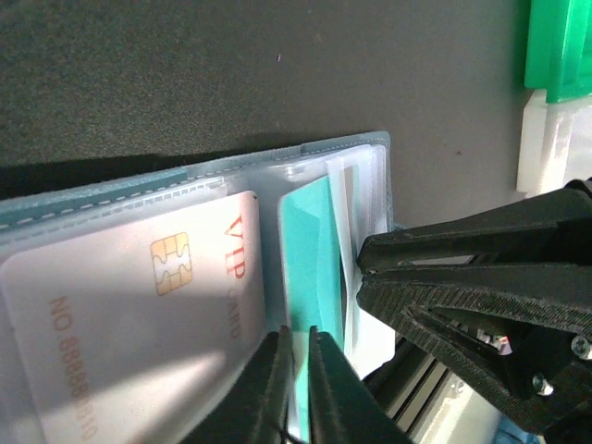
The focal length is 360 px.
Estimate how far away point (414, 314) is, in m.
0.12
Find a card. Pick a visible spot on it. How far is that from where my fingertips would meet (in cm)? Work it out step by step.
Where the fingertips would meet: pixel (299, 350), depth ~ 9.6 cm
Card: pixel (136, 318), depth ~ 6.8 cm
Forward = object depth - fingertip depth = 6.8 - 9.6 = -2.8 cm
Right of the fingertips ~ -3.1 cm
Down from the fingertips ~ -1.5 cm
Distance = sqrt(forward**2 + right**2 + down**2) = sqrt((-2.8)**2 + (-3.1)**2 + (-1.5)**2) = 4.4 cm
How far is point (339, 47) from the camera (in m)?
0.12
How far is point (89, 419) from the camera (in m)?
0.06
